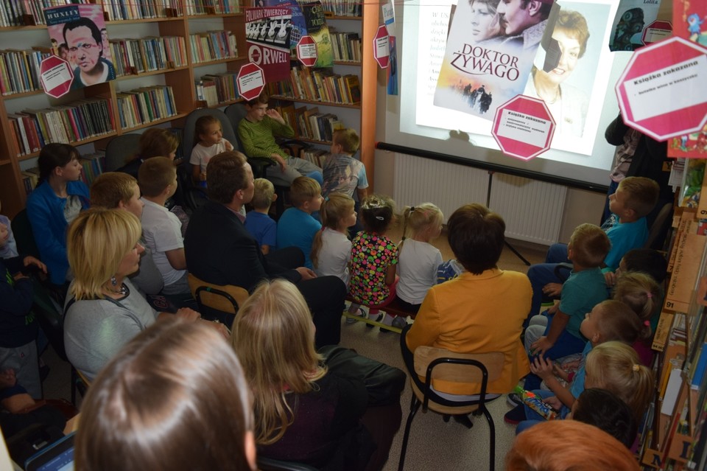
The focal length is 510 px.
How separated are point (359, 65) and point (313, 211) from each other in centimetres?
203

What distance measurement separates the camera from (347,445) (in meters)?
1.66

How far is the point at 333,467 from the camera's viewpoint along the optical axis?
5.24 feet

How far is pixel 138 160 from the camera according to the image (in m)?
3.50

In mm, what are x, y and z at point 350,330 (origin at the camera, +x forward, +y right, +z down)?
(3262, -17, 611)

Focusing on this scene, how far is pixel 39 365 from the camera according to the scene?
259 centimetres

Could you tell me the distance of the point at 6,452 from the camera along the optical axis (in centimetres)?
95

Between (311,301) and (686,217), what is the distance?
1.64 meters

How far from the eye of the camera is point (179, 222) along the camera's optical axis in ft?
9.14

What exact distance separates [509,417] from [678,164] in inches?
55.7

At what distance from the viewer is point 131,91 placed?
13.7 feet

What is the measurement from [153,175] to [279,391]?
1.68 metres

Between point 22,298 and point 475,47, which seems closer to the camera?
point 475,47

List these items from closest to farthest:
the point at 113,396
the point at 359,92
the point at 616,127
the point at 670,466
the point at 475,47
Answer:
1. the point at 113,396
2. the point at 670,466
3. the point at 475,47
4. the point at 616,127
5. the point at 359,92

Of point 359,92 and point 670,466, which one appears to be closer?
point 670,466

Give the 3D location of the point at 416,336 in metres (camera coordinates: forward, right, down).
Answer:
(2.03, 0.25, 0.40)

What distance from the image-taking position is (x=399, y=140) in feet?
15.5

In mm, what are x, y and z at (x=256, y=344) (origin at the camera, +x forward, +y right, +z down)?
(1445, -276, 311)

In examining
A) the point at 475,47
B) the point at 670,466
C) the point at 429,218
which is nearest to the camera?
the point at 670,466

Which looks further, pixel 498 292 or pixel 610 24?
pixel 610 24

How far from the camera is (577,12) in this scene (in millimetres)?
3057

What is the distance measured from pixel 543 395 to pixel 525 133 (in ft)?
3.87

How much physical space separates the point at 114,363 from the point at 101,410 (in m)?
0.06
